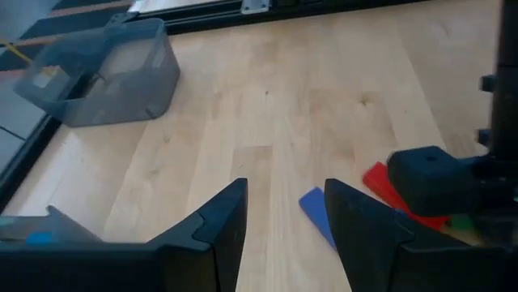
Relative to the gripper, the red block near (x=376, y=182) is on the right.
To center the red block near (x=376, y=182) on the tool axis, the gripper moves 10.3 cm right and 6.2 cm down.
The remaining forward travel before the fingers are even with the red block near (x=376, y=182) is 13.4 cm.
